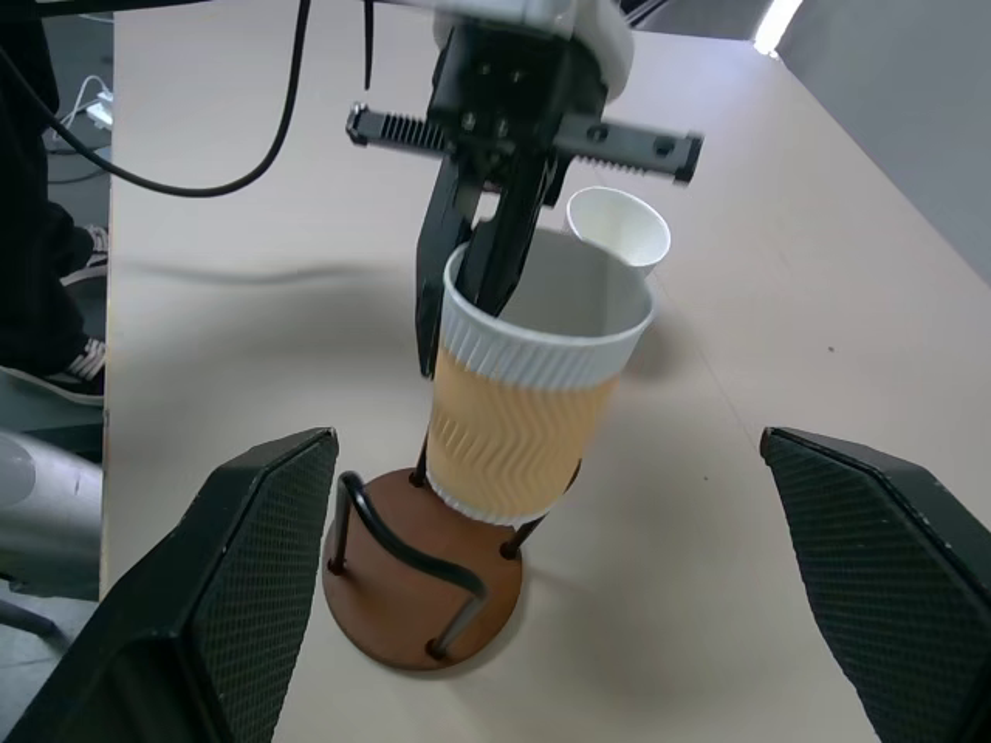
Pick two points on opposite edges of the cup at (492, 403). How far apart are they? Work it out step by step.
True span ≈ 10.4 cm
Opposite edges: (444, 499), (575, 239)
Span in the image = √((575 − 444)² + (499 − 239)²) = 291 px
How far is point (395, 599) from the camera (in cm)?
30.2
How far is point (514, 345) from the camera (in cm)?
16.4
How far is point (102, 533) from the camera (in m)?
0.298
